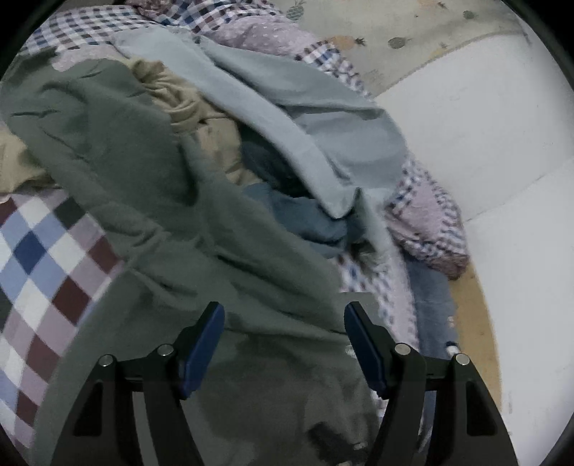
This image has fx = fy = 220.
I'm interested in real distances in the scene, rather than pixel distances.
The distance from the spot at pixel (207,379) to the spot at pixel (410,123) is 49.3 inches.
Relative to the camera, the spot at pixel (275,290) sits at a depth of 7.5 inches.
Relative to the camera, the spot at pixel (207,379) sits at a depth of 5.5 inches.
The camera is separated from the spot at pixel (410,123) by 33.8 inches.
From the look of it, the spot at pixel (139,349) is 4.4 inches from the camera.
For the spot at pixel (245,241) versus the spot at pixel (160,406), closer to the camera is the spot at pixel (160,406).
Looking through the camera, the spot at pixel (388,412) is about 1.8 inches away.
